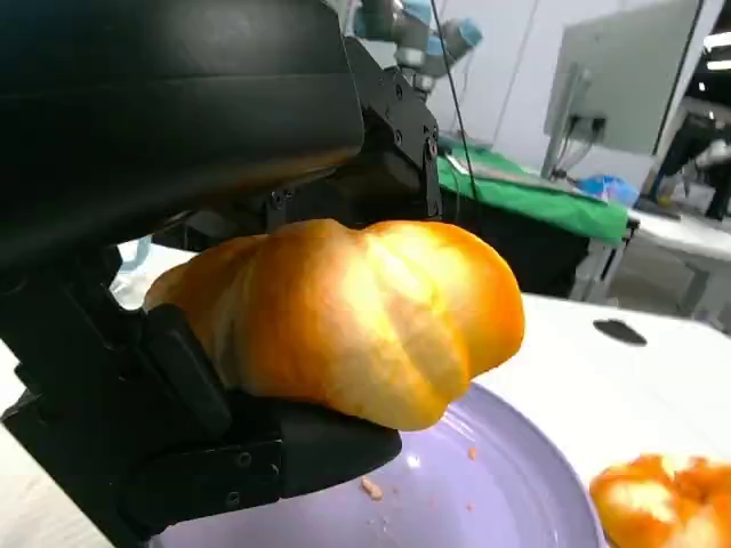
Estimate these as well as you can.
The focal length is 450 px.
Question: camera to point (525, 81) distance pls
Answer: 217 cm

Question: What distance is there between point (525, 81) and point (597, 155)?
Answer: 50 cm

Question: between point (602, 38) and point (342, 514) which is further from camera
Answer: Point (602, 38)

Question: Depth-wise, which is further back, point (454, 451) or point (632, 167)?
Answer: Point (632, 167)

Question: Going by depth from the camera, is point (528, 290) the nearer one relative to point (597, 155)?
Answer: Yes

